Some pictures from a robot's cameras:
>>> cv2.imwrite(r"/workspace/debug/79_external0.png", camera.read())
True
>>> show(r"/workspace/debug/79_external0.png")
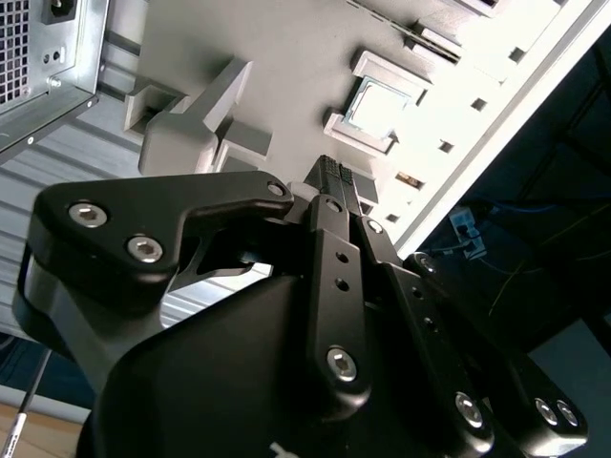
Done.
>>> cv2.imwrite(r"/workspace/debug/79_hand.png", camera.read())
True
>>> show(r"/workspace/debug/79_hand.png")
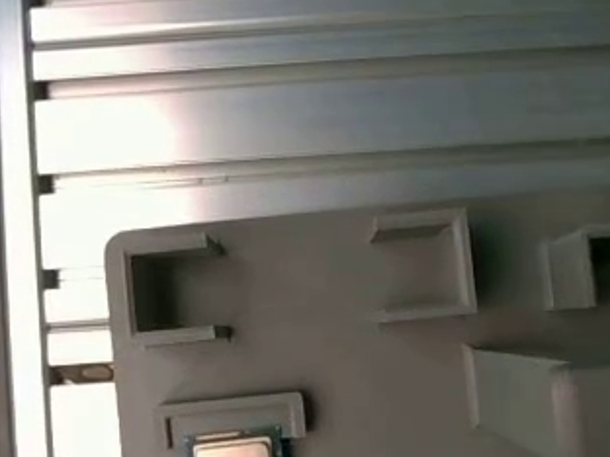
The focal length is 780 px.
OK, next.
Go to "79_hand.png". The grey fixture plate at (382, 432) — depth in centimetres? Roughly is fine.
31
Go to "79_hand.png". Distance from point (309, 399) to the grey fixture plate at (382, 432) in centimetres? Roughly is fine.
3
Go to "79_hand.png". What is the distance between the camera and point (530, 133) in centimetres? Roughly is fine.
33
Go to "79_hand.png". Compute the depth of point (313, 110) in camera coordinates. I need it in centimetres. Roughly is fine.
33
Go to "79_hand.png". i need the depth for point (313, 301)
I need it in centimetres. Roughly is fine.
31
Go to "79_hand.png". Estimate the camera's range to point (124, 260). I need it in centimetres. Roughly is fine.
28
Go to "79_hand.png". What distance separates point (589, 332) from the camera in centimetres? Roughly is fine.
31
